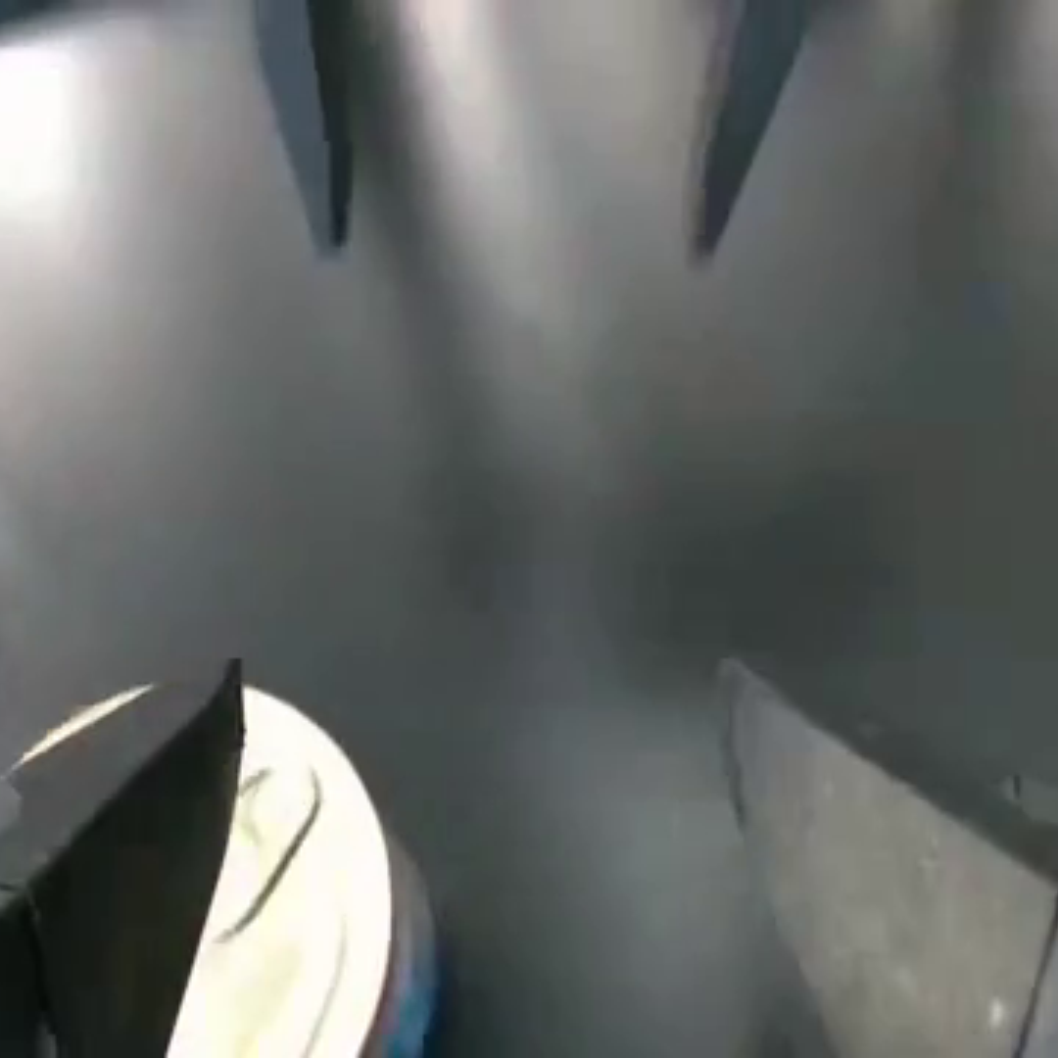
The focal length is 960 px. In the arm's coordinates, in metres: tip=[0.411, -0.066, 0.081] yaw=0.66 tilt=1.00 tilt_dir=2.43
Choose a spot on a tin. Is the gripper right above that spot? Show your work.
Tin: pixel (268, 856)
Going straight down, the gripper lands at: (597, 899)
Offset right in the image ≈ -0.045 m
Offset up in the image ≈ -0.001 m
Image right, in the arm's axes = (cos(yaw), sin(yaw)) = (cos(0.66), sin(0.66)) = (0.790, 0.613)
Image up, in the arm's axes = (-sin(yaw), cos(yaw)) = (-0.613, 0.790)
Move = offset right · image right + offset up · image up = -0.045 · (0.790, 0.613) + (-0.001) · (-0.613, 0.790) = (-0.035, -0.028) m
Target = tip + move = (0.411, -0.066) + (-0.035, -0.028) = (0.376, -0.094) m
Length of the move = √((-0.035)² + (-0.028)²) = 0.045 m
Lined up (within 0.02 m)? 0.045 ≥ 0.02, so no
